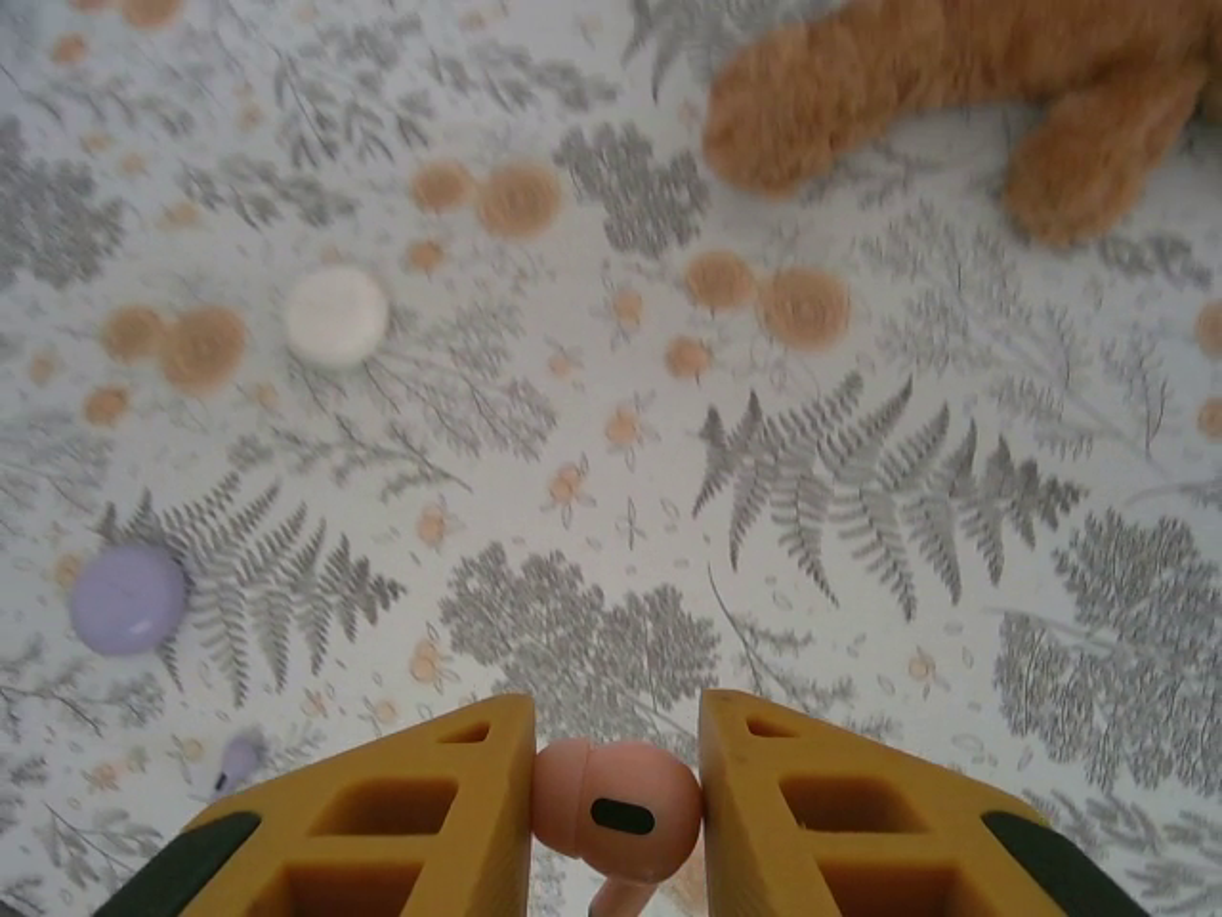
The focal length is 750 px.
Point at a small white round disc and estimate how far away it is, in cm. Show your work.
Position in the image: (337, 310)
Opposite edges: (285, 318), (388, 318)
Size in the image = 388 − 285 = 103 px
Actual size ≈ 4.9 cm
Distance = focal length × actual size / size in the image = 750 × 4.9 / 103 = 35.7 cm
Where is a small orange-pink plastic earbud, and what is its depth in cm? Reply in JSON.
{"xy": [617, 807], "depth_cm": 8.5}
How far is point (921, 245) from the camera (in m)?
0.337
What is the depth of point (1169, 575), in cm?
29.4
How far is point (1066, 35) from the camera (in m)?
0.293
